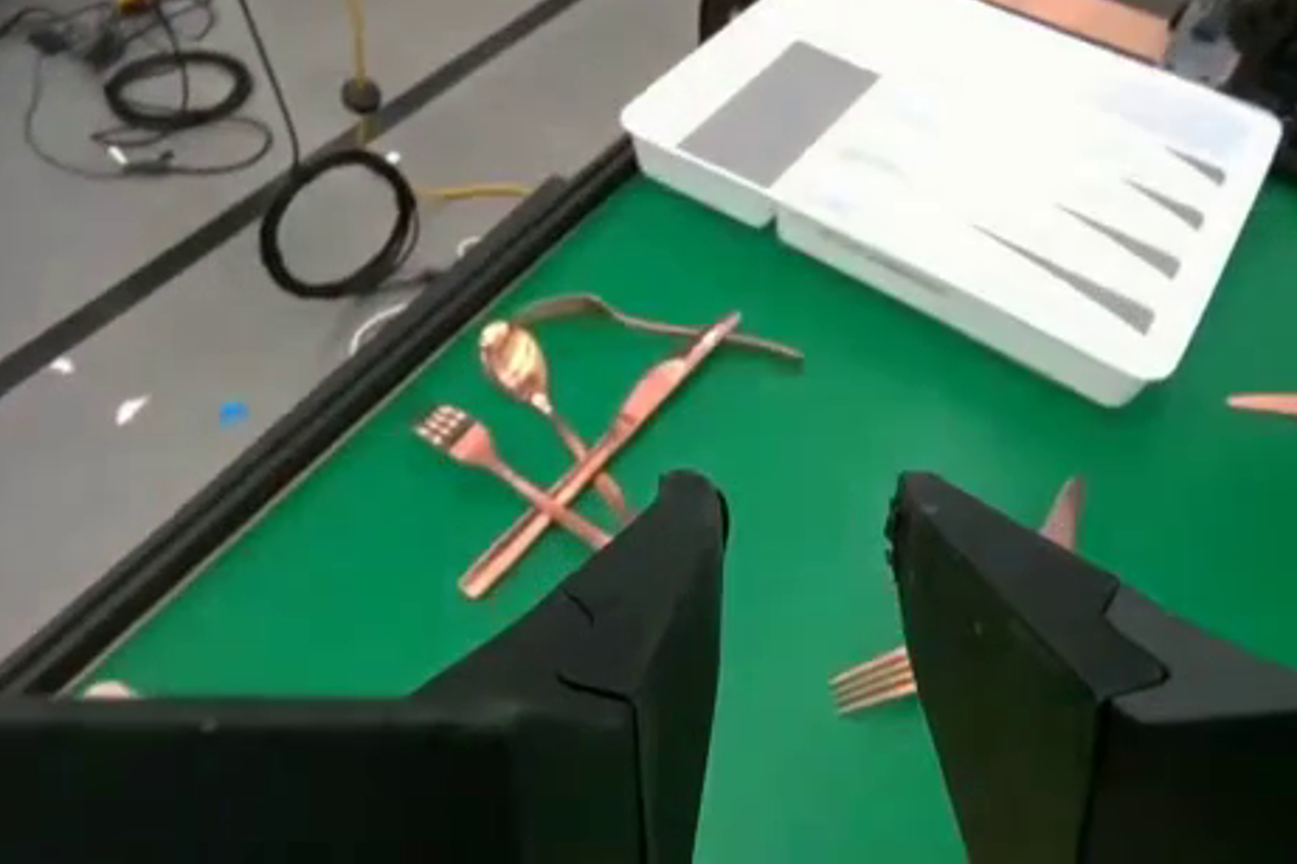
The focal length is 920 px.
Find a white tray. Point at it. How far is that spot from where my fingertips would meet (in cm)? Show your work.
Where the fingertips would meet: pixel (806, 526), depth ~ 11.0 cm
White tray: pixel (969, 147), depth ~ 66.4 cm
Ahead = object depth - fingertip depth = 66.4 - 11.0 = 55.4 cm
Right of the fingertips ~ 17.0 cm
Down from the fingertips ~ -17.9 cm
Total distance = sqrt(ahead**2 + right**2 + down**2) = sqrt(55.4**2 + 17.0**2 + (-17.9)**2) = 60.7 cm
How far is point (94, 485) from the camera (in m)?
1.430
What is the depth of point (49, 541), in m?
1.370
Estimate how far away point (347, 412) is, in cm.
50.5
